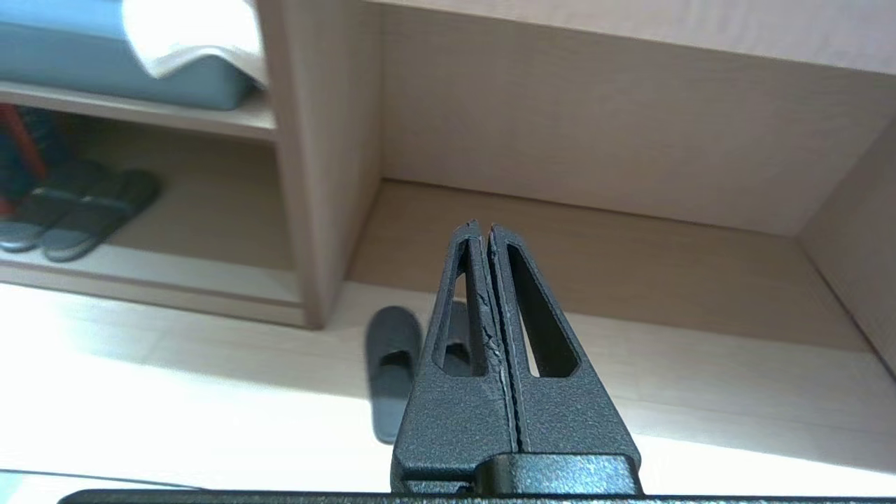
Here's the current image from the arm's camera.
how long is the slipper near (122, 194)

Around 10.3 inches

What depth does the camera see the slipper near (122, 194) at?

Around 36.9 inches

